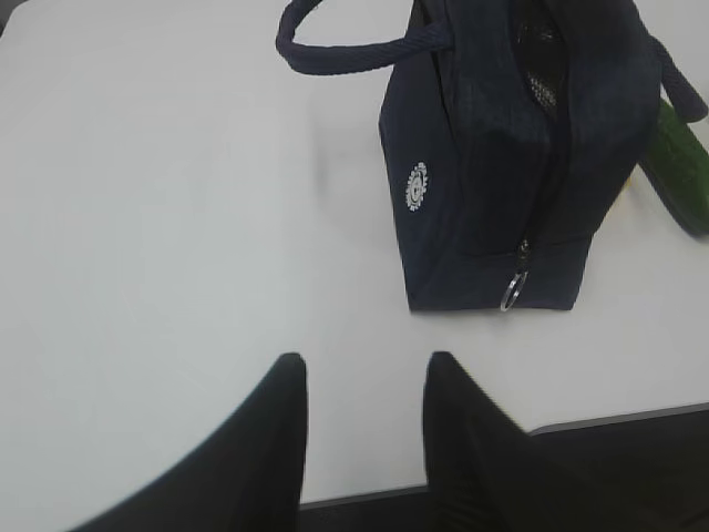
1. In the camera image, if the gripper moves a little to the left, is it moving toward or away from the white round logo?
away from
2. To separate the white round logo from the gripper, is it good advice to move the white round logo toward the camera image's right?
yes
